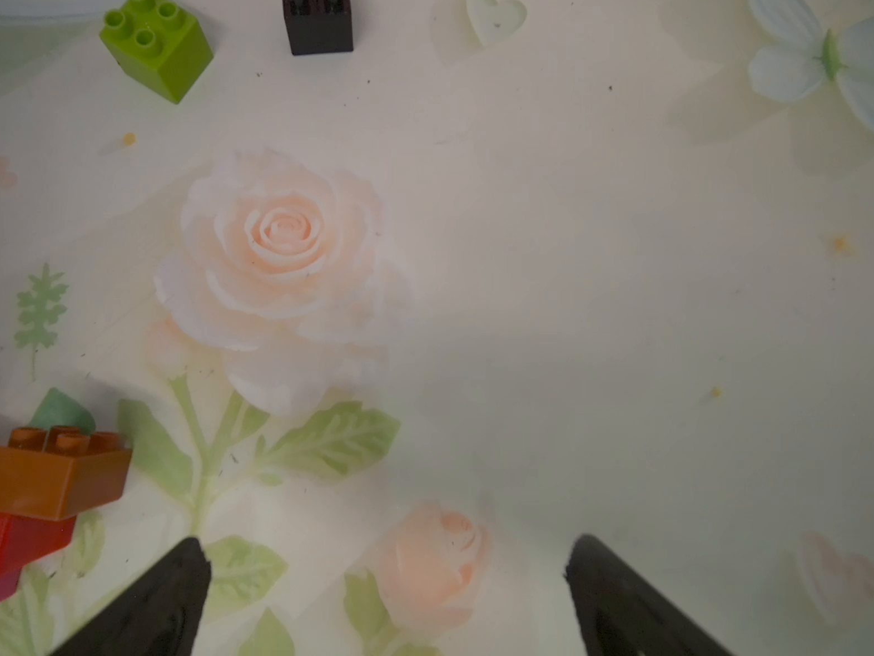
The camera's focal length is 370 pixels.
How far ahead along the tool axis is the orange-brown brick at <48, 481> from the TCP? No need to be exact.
about 3 cm
